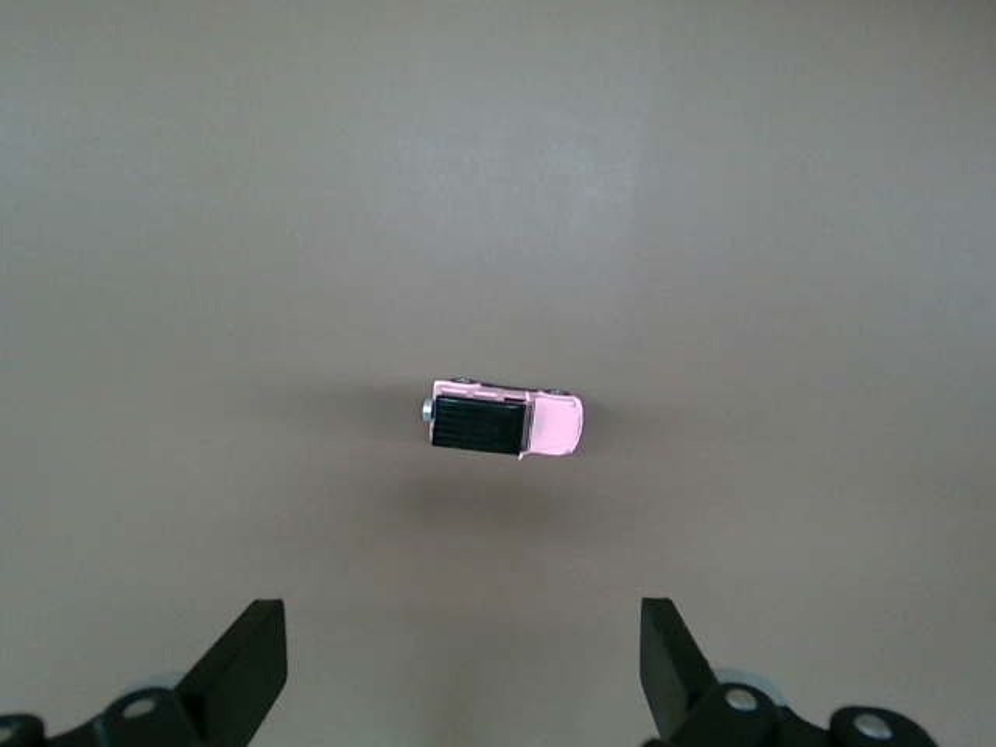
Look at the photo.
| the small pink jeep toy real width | 6 cm |
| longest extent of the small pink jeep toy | 13 cm |
